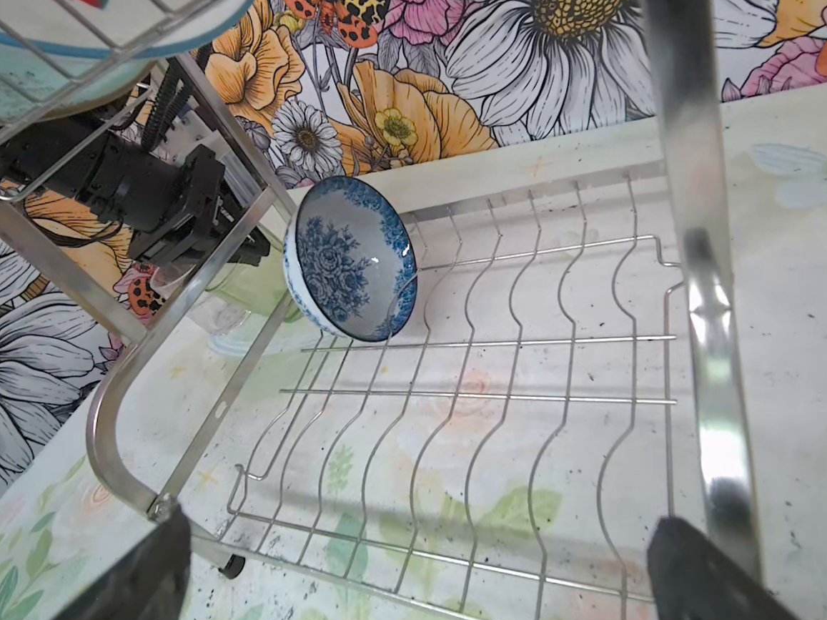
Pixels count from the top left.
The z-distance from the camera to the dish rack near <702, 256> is 13.3 centimetres.
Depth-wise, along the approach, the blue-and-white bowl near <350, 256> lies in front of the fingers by 30.4 centimetres.
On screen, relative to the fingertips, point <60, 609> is lower.
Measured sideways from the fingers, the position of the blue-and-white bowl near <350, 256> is 5.4 centimetres left.
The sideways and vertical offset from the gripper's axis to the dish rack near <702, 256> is 8.0 centimetres right and 3.1 centimetres up.
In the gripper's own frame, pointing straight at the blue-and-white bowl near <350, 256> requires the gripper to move down.
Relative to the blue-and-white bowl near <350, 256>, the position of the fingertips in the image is lower.
